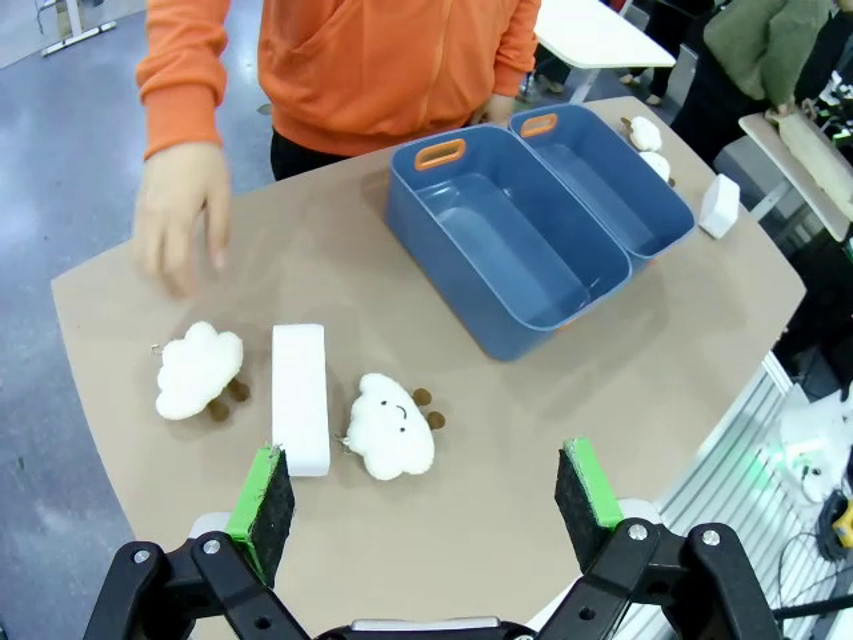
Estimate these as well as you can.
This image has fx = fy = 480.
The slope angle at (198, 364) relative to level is 17°.
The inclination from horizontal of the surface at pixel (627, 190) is 85°.
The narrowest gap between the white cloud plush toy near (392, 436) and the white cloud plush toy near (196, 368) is 11.9 cm.
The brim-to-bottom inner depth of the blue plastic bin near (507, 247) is 8.8 cm.
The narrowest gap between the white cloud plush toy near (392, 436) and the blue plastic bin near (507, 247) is 11.1 cm.
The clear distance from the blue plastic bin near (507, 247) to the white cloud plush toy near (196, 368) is 22.0 cm.
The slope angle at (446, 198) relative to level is 6°.
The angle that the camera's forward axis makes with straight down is 33°.
